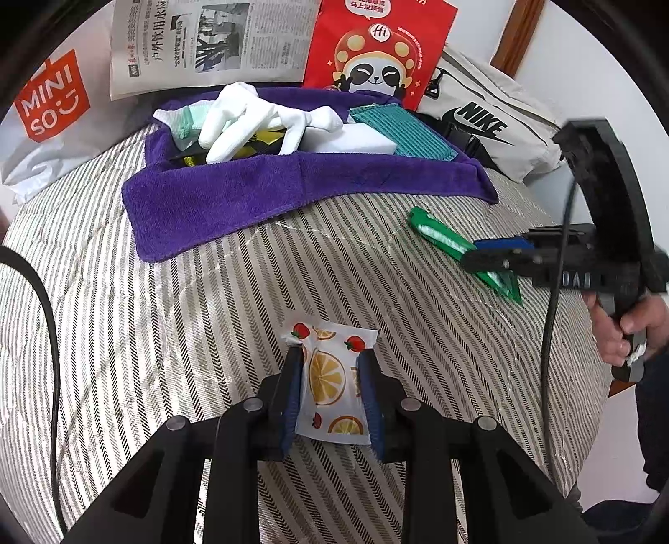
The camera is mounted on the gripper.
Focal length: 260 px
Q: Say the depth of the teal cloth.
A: 25.2 centimetres.
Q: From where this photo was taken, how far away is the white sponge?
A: 20.1 centimetres.
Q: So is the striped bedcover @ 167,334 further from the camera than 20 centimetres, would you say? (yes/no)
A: No.
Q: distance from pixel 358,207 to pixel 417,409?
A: 16.6 centimetres.
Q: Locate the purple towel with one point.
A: 250,188
